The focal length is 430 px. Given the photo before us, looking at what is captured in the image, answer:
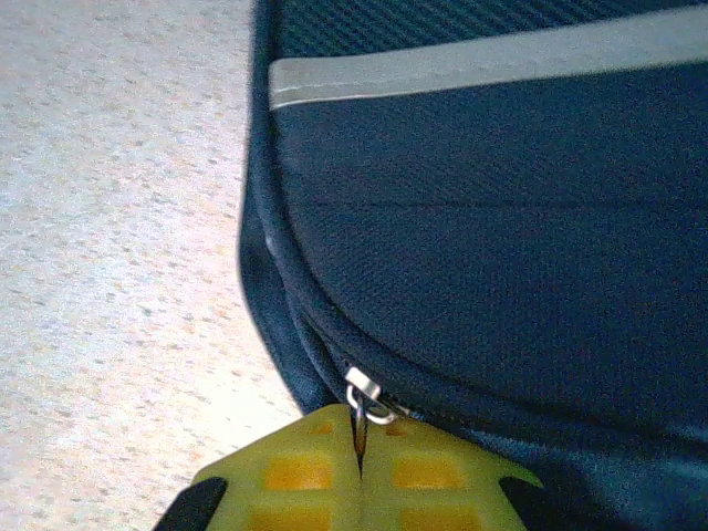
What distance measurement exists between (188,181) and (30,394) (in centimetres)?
15.4

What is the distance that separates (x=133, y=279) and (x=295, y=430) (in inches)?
7.51

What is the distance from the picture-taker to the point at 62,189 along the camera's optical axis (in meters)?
0.262

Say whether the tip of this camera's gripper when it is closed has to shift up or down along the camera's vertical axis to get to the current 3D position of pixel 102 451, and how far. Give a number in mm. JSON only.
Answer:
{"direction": "down", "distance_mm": 60}

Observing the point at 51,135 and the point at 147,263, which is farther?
the point at 51,135

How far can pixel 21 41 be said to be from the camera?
29.6 cm

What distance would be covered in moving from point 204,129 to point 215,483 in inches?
8.22

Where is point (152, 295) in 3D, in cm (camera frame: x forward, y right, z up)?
(22.7, -10.7, -1.4)

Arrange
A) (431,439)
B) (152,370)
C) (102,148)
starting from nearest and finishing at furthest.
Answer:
(431,439)
(152,370)
(102,148)

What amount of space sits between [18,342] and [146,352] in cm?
9.9

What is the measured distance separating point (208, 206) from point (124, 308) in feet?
0.239

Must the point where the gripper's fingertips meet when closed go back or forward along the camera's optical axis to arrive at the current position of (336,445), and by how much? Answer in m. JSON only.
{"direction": "back", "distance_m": 0.019}

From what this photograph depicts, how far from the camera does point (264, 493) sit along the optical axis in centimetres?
6.2

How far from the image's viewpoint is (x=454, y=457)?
71 mm

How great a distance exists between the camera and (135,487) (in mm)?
213

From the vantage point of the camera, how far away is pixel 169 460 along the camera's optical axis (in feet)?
0.684

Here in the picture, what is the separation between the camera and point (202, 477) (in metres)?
0.064

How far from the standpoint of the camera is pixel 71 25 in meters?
0.282

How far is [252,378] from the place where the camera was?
0.656 feet

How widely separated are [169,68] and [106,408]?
0.192m

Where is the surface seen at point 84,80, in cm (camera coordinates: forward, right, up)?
(26.9, -17.0, 11.9)

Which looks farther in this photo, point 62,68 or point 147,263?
point 62,68

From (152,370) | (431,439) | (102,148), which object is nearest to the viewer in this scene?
(431,439)

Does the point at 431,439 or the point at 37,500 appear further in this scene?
the point at 37,500

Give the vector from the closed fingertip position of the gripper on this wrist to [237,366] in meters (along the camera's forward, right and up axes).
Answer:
(0.111, -0.057, -0.011)

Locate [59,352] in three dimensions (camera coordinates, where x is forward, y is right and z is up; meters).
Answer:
(0.243, -0.168, -0.047)

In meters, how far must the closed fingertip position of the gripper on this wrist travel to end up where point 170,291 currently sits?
0.164
